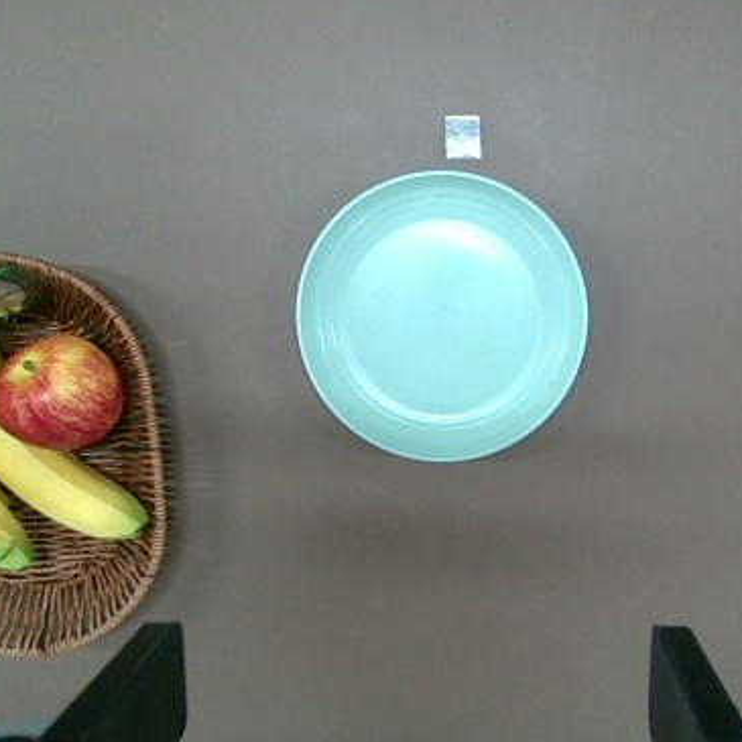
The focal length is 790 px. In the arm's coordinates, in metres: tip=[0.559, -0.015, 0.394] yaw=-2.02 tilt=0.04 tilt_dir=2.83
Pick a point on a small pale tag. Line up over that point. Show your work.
Small pale tag: at (460, 137)
Where the gripper would land: (452, 359)
Offset right in the picture ~ 0.009 m
Offset up in the picture ~ 0.153 m
Picture right, in the arm's axes = (cos(yaw), sin(yaw)) = (cos(-2.02), sin(-2.02)) = (-0.434, -0.901)
Picture up, in the arm's axes = (-sin(yaw), cos(yaw)) = (0.901, -0.434)
Move = offset right * picture right + offset up * picture up = 0.009 * (-0.434, -0.901) + 0.153 * (0.901, -0.434) = (0.134, -0.075) m
Goal = tip + move = (0.559, -0.015) + (0.134, -0.075) = (0.693, -0.090) m
Distance to move = sqrt(0.134**2 + (-0.075)**2) = 0.154 m
Lined up to begin with (within 0.02 m)? 0.154 >= 0.02, so no
